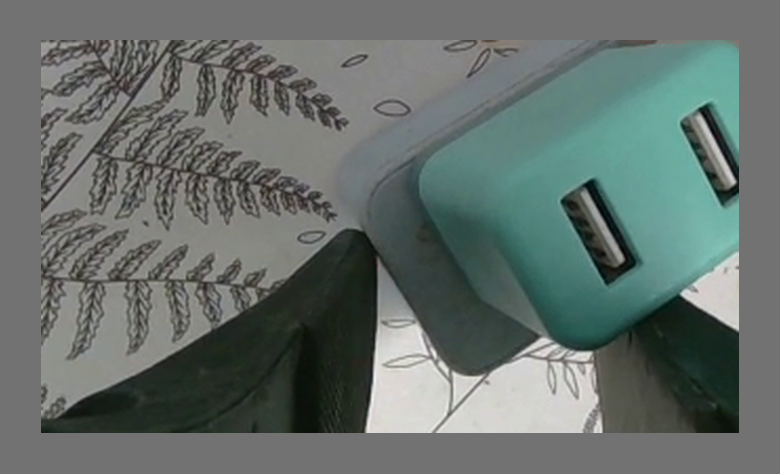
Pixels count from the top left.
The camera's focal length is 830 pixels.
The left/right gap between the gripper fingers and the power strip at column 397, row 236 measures 14 millimeters left.
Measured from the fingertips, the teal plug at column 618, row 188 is 56 millimeters away.
